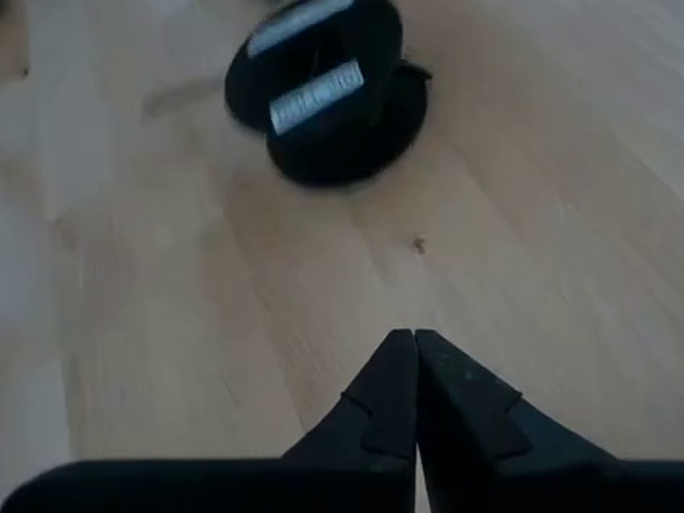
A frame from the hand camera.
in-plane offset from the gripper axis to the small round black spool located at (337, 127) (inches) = 0.8 to the left, 1.5 up
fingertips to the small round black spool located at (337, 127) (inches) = 3.3
